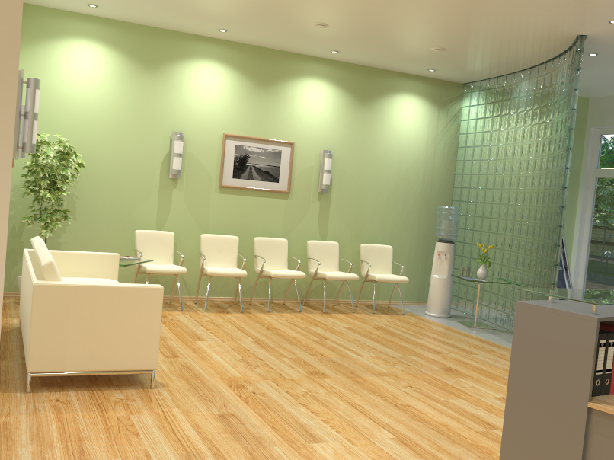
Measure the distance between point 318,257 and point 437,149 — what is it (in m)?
2.55

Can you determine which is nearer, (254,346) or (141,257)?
(254,346)

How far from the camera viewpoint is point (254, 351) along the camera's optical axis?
6.24 metres

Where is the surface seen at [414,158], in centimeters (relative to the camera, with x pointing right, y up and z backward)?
(156, 104, -989)

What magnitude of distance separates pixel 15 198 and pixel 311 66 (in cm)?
410

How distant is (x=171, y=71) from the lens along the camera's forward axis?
8.32 metres

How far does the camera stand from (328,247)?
30.3ft

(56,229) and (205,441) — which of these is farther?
(56,229)

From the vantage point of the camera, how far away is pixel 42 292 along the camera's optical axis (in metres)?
4.46

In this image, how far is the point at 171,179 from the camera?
8.44 meters

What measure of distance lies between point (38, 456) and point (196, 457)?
82 centimetres

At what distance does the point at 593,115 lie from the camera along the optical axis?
437 inches

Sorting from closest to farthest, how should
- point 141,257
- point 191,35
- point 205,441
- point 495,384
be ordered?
point 205,441 < point 495,384 < point 141,257 < point 191,35

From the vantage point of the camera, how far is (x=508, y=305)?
869 cm

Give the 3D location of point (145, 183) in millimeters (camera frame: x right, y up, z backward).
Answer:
(-1997, 578, -8306)

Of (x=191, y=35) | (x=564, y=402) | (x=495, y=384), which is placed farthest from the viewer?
(x=191, y=35)

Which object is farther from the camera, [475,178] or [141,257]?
[475,178]

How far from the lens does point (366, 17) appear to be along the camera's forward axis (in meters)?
6.92

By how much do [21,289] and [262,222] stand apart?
357 centimetres

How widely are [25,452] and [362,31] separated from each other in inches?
222

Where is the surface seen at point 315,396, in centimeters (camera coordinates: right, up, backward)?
(6, -124, -502)

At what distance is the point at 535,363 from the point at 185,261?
20.0 ft

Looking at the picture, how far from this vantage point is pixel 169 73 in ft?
27.3
